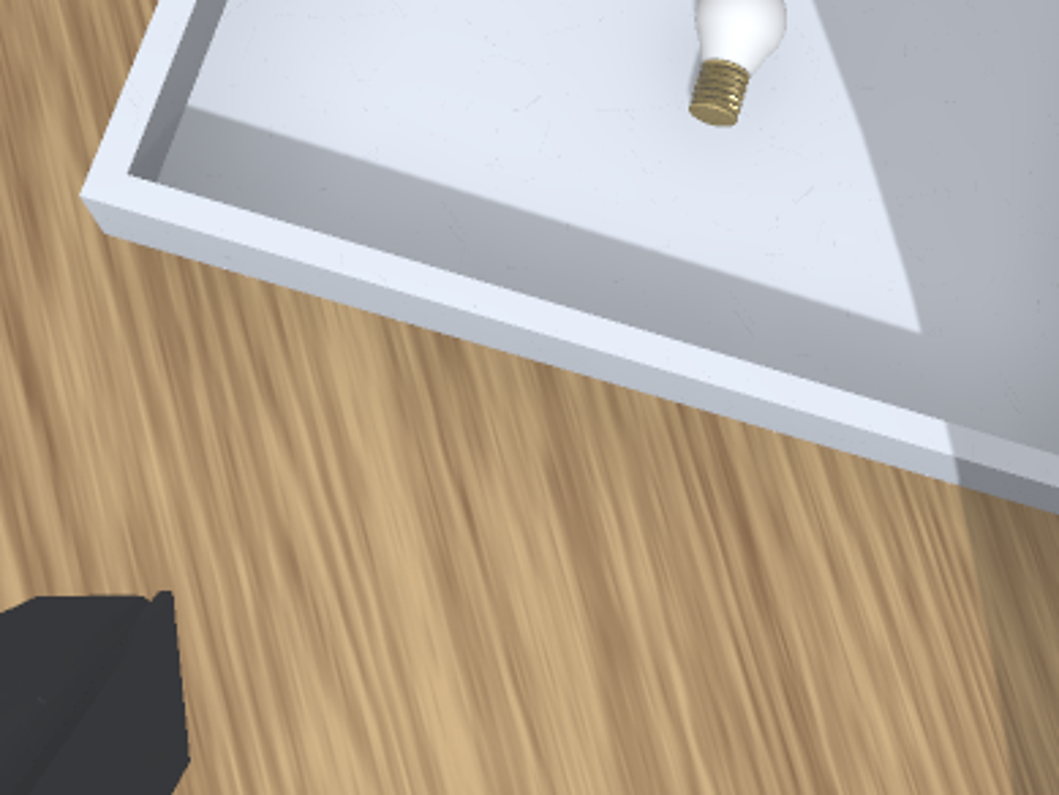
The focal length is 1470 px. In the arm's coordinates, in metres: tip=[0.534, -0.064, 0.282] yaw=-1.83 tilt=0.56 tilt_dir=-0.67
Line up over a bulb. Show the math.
Bulb: pixel (733, 42)
Where the gripper would land: (447, 610)
Offset right in the picture: about 0.056 m
Offset up in the picture: about 0.124 m
Picture right, in the arm's axes = (cos(yaw), sin(yaw)) = (cos(-1.83), sin(-1.83)) = (-0.256, -0.967)
Picture up, in the arm's axes = (-sin(yaw), cos(yaw)) = (0.967, -0.256)
Move = offset right * picture right + offset up * picture up = 0.056 * (-0.256, -0.967) + 0.124 * (0.967, -0.256) = (0.106, -0.086) m
Target = tip + move = (0.534, -0.064) + (0.106, -0.086) = (0.640, -0.150) m
Length of the move = sqrt(0.106^2 + (-0.086)^2) = 0.136 m
Already lined up (within 0.02 m)? 0.136 >= 0.02, so no
